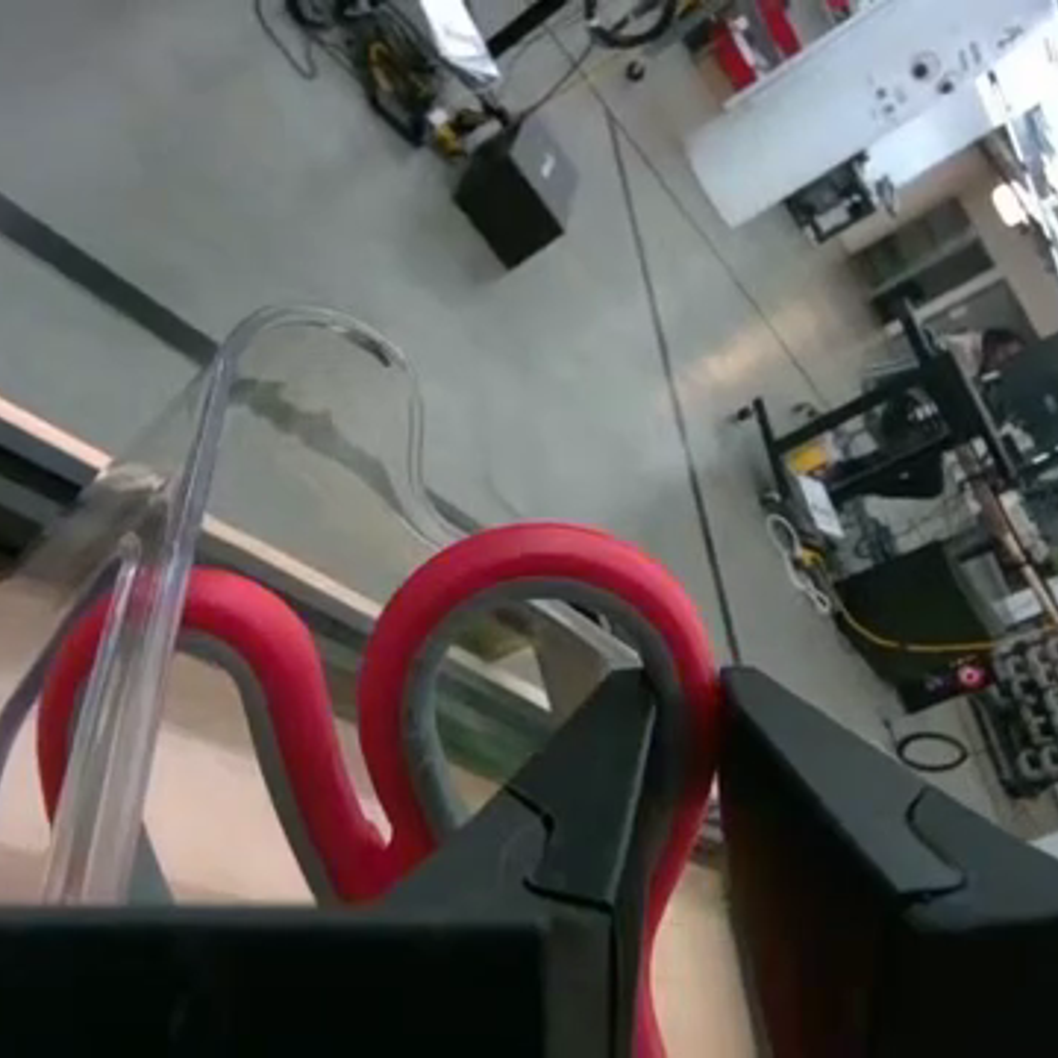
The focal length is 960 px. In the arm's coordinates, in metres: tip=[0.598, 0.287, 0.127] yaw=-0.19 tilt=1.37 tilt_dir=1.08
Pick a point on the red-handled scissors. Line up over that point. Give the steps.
Red-handled scissors: pixel (530, 633)
Going straight down, the gripper lands at: (16, 986)
Gap right in the picture ≈ 0.089 m
Gap up in the picture ≈ 0.135 m
Picture right, in the arm's axes = (cos(yaw), sin(yaw)) = (cos(-0.19), sin(-0.19)) = (0.982, -0.189)
Picture up, in the arm's axes = (-sin(yaw), cos(yaw)) = (0.189, 0.982)
Move = gap right × picture right + gap up × picture up = 0.089 × (0.982, -0.189) + 0.135 × (0.189, 0.982) = (0.113, 0.116) m
Goal = tip + move = (0.598, 0.287) + (0.113, 0.116) = (0.711, 0.403) m
Length of the move = √(0.113² + 0.116²) = 0.162 m
Already lined up (within 0.02 m)? 0.162 ≥ 0.02, so no
